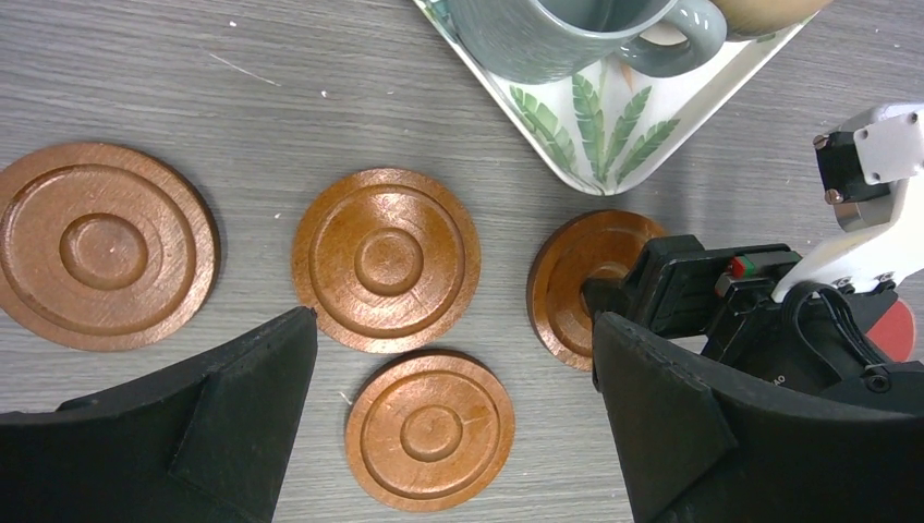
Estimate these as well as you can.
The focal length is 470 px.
### Planning a pinch grasp on the small coaster at 432,414: how wide is it? Use m.
0.109 meters.

### The small coaster at 432,414 — depth? Use m.
0.301 meters.

